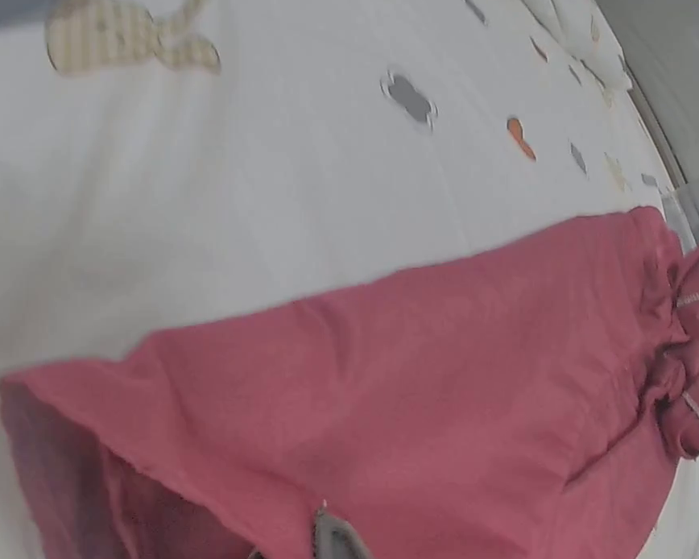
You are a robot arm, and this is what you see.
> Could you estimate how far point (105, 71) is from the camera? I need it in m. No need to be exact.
about 0.13 m
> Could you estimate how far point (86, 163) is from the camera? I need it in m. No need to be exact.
about 0.12 m
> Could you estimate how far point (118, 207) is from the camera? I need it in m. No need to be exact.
about 0.12 m
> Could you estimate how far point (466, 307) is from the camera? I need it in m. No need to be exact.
about 0.19 m
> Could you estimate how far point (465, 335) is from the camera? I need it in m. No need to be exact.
about 0.18 m
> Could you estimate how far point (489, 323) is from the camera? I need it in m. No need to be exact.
about 0.19 m
